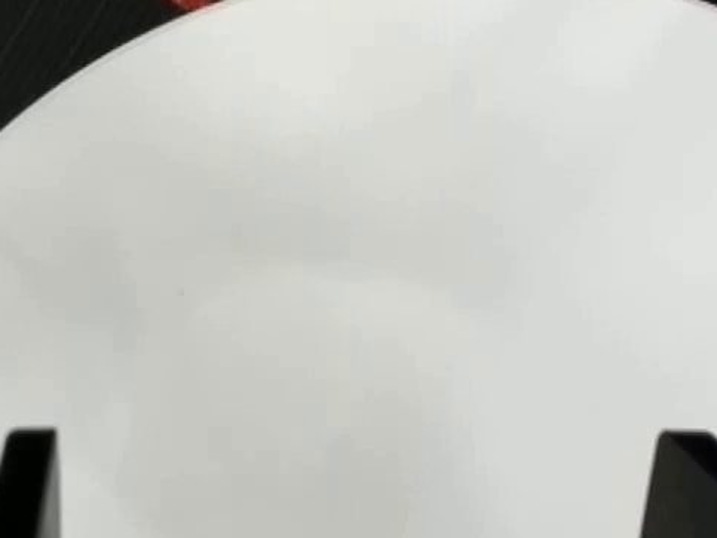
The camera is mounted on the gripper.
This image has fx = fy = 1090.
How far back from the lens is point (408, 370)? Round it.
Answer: 20 inches
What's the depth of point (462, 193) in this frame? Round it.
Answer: 19 inches
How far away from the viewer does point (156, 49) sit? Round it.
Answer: 18 inches
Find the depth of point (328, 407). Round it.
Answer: 19 inches
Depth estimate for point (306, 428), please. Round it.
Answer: 19 inches
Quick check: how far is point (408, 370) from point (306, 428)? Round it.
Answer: 2 inches
